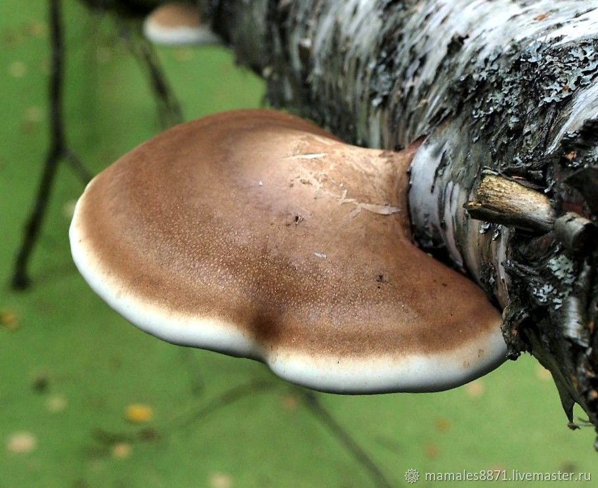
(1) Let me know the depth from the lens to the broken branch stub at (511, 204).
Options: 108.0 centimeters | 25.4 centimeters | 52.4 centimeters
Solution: 25.4 centimeters
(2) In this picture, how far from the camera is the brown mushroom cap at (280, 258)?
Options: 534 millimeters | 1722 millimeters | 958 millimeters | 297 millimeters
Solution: 297 millimeters
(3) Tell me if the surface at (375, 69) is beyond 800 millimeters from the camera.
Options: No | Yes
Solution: No
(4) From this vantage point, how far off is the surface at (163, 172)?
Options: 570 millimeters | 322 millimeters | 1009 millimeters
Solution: 322 millimeters
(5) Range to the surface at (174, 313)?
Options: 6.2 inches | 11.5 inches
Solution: 11.5 inches
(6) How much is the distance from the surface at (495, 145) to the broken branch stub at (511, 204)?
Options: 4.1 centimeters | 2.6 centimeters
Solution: 4.1 centimeters
